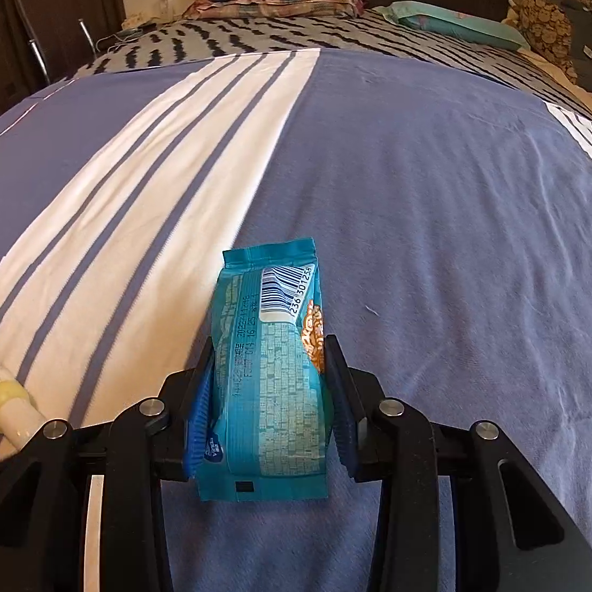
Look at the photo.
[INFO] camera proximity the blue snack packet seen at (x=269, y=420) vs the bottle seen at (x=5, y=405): The blue snack packet.
